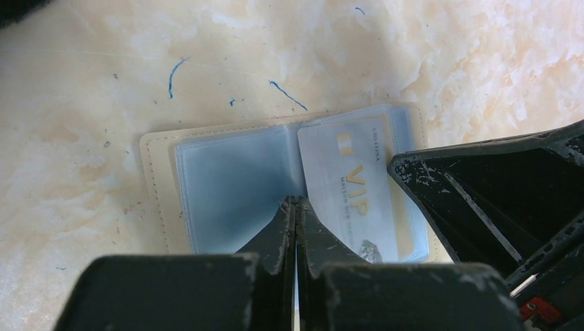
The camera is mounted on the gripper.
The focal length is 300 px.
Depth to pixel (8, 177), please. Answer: about 11.3 cm
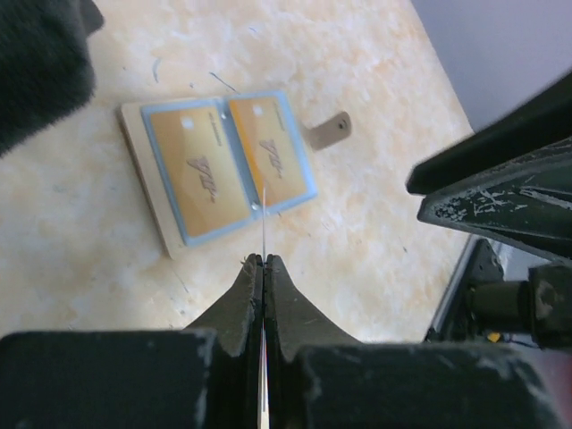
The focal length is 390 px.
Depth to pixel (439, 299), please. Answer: about 45.7 cm
